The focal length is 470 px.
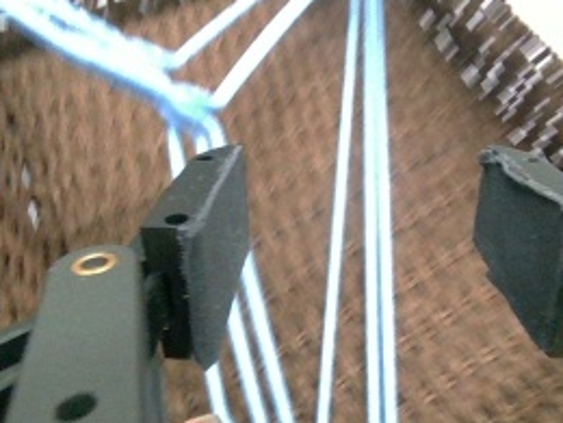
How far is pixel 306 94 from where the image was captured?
0.277 meters

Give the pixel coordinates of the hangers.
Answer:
[371, 181]

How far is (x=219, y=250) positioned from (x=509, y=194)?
0.202 ft

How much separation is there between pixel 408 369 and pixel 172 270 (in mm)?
160

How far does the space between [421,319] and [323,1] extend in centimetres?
21.5

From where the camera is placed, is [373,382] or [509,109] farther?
[509,109]

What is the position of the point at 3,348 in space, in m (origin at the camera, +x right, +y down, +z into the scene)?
(-0.041, 0.020, 0.074)

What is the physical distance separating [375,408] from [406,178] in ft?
0.392

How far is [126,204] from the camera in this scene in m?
0.245

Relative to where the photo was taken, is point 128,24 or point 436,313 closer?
point 436,313

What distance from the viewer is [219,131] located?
0.873ft

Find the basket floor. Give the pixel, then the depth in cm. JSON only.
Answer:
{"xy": [522, 376], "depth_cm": 20.4}

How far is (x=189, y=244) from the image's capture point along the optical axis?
0.263 feet

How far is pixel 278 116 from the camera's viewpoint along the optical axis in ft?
0.888

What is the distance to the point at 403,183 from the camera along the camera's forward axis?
0.251 m

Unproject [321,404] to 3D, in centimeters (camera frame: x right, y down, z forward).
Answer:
(1.8, 8.4, 20.3)

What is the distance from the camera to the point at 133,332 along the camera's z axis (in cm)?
6.3

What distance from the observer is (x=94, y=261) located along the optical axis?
81 millimetres

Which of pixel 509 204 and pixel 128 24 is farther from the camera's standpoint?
pixel 128 24
